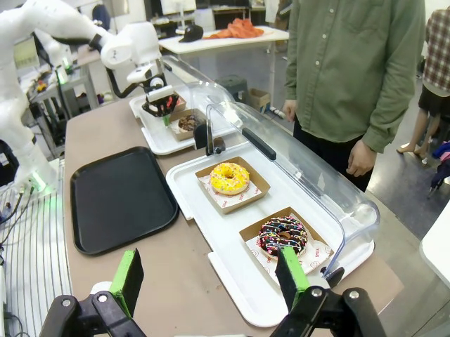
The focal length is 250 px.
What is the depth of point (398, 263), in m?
1.128
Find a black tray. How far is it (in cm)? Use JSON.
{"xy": [122, 200], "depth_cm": 61.0}
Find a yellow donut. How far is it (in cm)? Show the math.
Pixel: (230, 178)
Opposite edges: (211, 179), (249, 179)
Apparent size = 249 - 211 = 38 px
Physical size ≈ 9.0 cm
Depth = focal length × physical size / apparent size = 250 × 9.0 / 38 = 59.2 cm
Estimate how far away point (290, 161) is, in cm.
40.8
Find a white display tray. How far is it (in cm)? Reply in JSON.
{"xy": [255, 294], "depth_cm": 41.4}
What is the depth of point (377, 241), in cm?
125.7
